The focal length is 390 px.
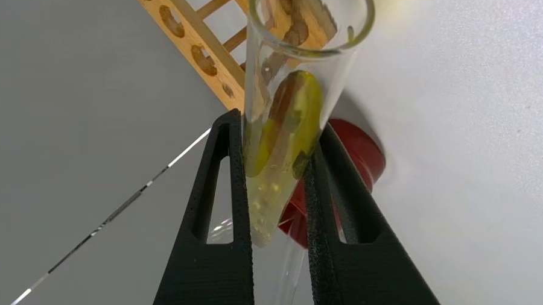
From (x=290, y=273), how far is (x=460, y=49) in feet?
1.14

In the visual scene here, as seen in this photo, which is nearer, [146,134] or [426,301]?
[426,301]

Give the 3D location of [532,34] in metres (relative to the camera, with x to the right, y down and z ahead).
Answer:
(0.119, -0.055, 0.186)

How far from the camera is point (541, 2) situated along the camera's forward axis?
0.17 m

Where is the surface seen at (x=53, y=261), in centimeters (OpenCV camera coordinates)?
(-22.0, 11.0, 37.9)

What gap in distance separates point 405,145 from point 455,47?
0.331 feet

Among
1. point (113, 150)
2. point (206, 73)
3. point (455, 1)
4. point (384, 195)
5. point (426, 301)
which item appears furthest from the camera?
point (113, 150)

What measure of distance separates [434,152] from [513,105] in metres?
0.07

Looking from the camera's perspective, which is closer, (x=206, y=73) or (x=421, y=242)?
(x=206, y=73)

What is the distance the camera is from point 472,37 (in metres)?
0.21

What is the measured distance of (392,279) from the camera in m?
0.07

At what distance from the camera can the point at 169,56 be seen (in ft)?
1.43

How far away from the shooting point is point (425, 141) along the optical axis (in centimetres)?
28.6

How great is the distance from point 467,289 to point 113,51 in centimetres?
43.4

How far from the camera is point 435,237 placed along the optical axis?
36.6 centimetres

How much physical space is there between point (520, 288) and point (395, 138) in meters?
0.16

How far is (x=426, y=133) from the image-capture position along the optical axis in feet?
0.92

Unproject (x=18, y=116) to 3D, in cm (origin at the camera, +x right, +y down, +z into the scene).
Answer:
(-25.5, -3.6, 36.9)

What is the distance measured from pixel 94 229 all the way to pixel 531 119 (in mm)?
382

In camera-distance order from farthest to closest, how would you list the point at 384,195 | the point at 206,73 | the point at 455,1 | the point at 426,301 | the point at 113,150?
1. the point at 113,150
2. the point at 384,195
3. the point at 206,73
4. the point at 455,1
5. the point at 426,301

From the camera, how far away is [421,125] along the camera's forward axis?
278 millimetres

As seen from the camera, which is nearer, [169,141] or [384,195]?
[384,195]

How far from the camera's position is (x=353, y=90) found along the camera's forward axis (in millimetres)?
300
